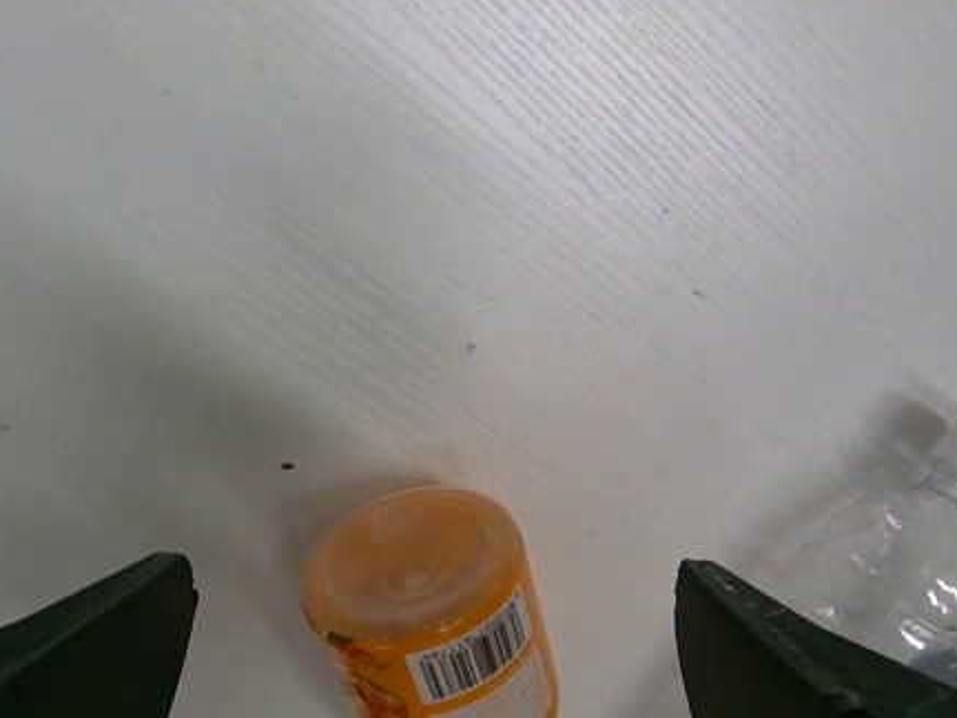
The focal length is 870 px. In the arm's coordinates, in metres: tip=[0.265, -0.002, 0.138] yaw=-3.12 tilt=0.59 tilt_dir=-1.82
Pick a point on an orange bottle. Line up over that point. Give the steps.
Orange bottle: pixel (419, 592)
Where the gripper would land: (372, 405)
Offset right in the image ≈ 0.006 m
Offset up in the image ≈ -0.036 m
Image right, in the arm's axes = (cos(yaw), sin(yaw)) = (cos(-3.12), sin(-3.12)) = (-1.000, -0.022)
Image up, in the arm's axes = (-sin(yaw), cos(yaw)) = (0.022, -1.000)
Move = offset right * image right + offset up * image up = 0.006 * (-1.000, -0.022) + (-0.036) * (0.022, -1.000) = (-0.007, 0.036) m
Target = tip + move = (0.265, -0.002) + (-0.007, 0.036) = (0.258, 0.034) m
Distance to move = sqrt((-0.007)^2 + 0.036^2) = 0.037 m
Lined up already (within 0.02 m)? 0.037 >= 0.02, so no
